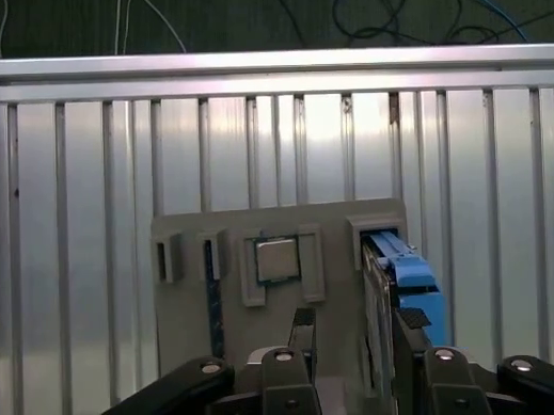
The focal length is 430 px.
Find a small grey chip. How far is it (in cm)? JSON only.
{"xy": [277, 261], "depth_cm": 33.4}
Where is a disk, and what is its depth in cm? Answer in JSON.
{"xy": [404, 274], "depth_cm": 19.3}
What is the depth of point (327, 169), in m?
0.355
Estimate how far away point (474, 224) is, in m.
0.356
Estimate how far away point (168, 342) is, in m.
0.342
